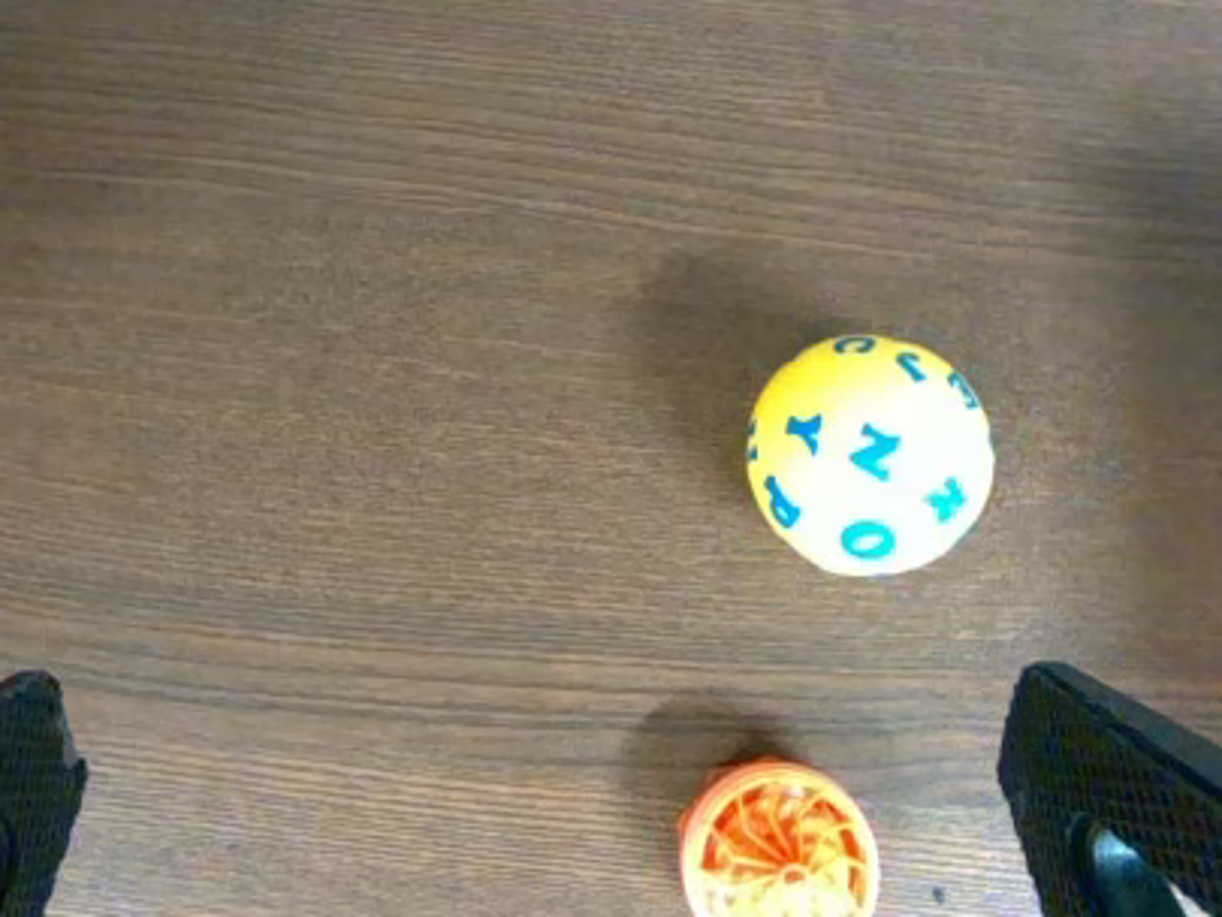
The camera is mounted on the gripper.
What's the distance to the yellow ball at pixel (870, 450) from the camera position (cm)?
~24.5 cm
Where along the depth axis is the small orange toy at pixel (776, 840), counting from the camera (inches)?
~10.2 in
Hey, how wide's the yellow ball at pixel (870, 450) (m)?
~0.061 m
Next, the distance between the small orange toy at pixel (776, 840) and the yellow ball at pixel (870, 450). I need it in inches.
~4.2 in
